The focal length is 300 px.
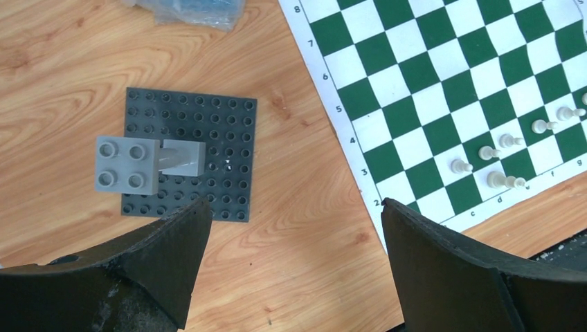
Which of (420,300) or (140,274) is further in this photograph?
(420,300)

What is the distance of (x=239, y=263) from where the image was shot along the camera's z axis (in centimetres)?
32.2

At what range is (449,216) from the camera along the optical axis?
13.48 inches

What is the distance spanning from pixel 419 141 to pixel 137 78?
0.304m

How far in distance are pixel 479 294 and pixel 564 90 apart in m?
0.403

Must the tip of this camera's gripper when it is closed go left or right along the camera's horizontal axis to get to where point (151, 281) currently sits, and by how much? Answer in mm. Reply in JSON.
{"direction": "left", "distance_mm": 42}

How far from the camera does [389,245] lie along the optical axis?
13.8cm

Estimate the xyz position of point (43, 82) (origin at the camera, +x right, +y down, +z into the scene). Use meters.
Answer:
(-0.250, -0.084, 0.290)

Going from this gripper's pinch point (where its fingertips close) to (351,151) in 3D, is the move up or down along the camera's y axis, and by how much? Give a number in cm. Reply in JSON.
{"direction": "up", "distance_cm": 3.6}

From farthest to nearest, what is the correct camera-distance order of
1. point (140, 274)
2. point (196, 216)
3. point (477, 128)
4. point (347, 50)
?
point (477, 128), point (347, 50), point (196, 216), point (140, 274)

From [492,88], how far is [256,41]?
26.8 centimetres

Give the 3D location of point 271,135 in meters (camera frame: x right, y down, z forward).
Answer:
(-0.029, -0.035, 0.316)

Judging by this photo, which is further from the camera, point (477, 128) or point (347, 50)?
point (477, 128)

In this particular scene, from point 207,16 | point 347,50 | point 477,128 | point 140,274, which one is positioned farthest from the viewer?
point 477,128

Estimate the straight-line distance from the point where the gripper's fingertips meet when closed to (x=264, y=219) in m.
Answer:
0.180

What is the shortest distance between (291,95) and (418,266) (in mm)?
243

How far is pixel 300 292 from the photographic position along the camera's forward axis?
1.087ft

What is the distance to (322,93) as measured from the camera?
0.317 meters

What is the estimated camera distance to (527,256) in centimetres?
35.8

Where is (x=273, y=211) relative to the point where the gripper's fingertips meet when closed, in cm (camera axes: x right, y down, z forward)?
(-2.6, 2.8, 17.2)

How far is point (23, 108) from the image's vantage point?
0.289m

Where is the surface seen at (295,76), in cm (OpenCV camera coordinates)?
(-0.4, -9.7, 31.4)

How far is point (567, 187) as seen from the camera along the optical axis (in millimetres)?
356

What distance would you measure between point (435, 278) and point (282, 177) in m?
0.237

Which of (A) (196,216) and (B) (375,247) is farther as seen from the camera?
(B) (375,247)

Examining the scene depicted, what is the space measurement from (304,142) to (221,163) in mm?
89

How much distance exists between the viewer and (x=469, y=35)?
330 mm
